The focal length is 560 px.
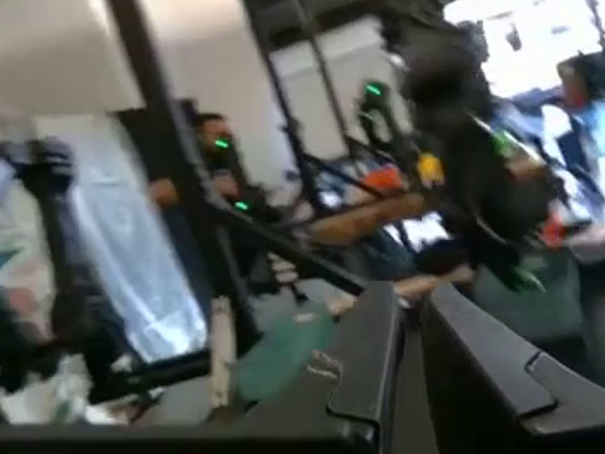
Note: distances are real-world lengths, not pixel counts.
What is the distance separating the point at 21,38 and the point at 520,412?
2.844m

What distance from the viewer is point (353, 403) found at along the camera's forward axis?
63 mm

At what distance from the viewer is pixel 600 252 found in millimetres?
644

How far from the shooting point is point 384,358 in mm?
73

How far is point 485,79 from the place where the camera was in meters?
0.567

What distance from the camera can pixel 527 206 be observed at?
0.535 m

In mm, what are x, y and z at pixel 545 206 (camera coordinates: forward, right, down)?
(533, 241, -20)

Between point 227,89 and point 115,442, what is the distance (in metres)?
2.315

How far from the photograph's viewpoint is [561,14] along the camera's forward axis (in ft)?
9.677

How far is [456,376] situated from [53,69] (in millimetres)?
2779

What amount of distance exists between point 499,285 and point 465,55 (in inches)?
9.79

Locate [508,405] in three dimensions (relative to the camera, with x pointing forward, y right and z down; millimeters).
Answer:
(61, 23, 20)

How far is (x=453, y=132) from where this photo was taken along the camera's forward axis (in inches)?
21.15

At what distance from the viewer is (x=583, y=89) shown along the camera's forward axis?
3.087 m

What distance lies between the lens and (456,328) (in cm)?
8.2

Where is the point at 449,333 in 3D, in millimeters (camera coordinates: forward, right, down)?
(81, 22, 16)
